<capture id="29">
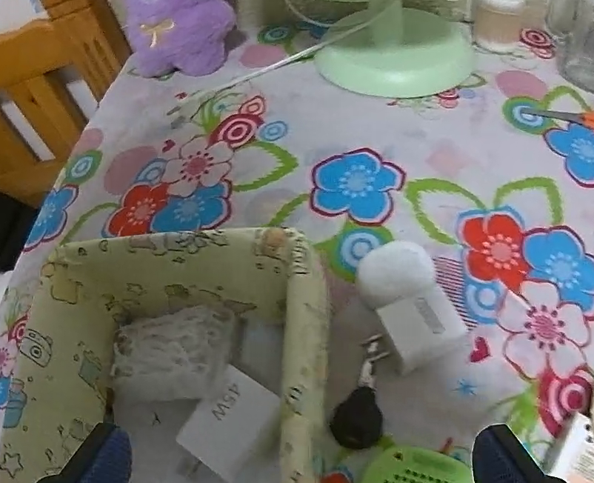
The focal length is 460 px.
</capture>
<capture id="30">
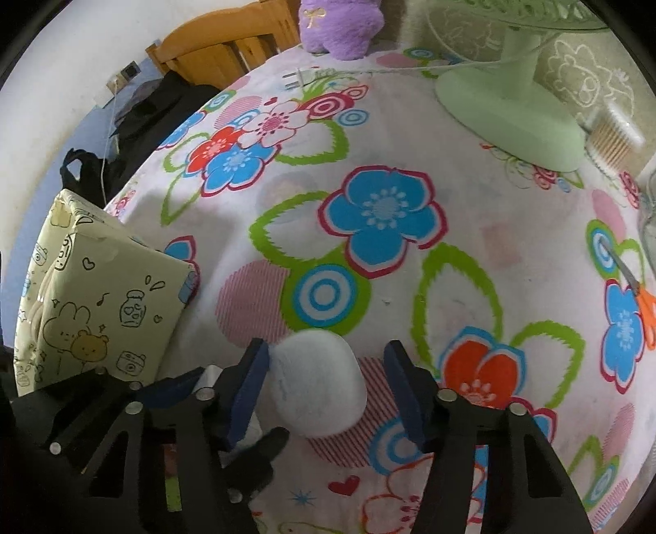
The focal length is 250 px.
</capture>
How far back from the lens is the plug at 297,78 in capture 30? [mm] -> 226 millimeters
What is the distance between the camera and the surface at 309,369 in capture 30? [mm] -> 112 millimeters
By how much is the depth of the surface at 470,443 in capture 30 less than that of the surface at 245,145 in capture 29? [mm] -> 370 millimeters
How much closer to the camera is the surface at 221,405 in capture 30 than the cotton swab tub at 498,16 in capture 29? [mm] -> 349 millimeters
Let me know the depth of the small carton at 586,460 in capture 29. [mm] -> 200 millimeters
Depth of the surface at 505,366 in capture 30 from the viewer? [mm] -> 107 millimeters
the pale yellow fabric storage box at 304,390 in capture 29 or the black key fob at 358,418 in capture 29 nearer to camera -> the pale yellow fabric storage box
